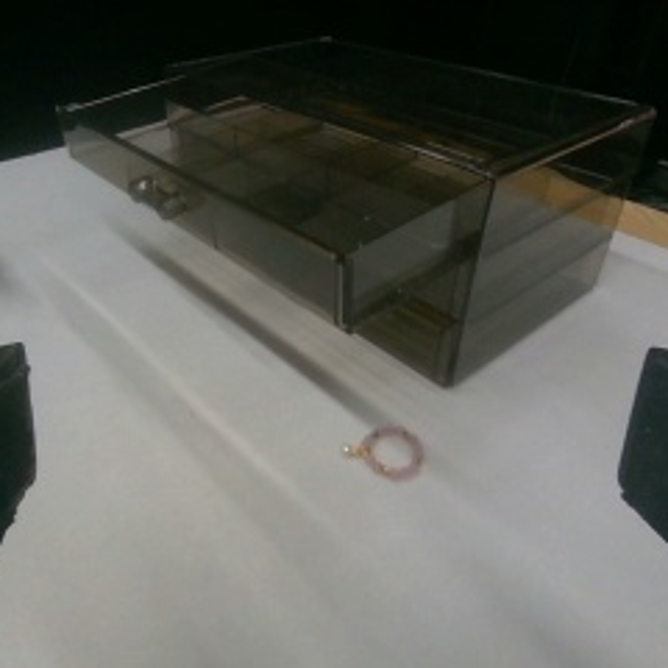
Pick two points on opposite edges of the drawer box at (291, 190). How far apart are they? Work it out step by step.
Actual span ≈ 29.9 cm
Edges: (66, 143), (603, 257)
Span in the image = √((603 - 66)² + (257 - 143)²) = 549 px
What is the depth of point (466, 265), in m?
0.246
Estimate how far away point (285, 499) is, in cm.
23.7
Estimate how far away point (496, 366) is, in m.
0.297
